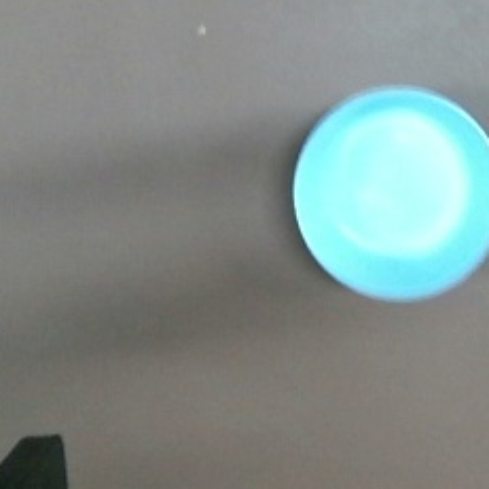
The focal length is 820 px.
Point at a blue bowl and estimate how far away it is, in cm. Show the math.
Pixel: (401, 195)
Edges: (399, 87), (399, 301)
Apparent size = 301 - 87 = 214 px
Real size ≈ 12.8 cm
Distance = focal length * real size / apparent size = 820 * 12.8 / 214 = 49.0 cm
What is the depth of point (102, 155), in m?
0.510
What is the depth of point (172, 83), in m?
0.506
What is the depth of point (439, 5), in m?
0.501
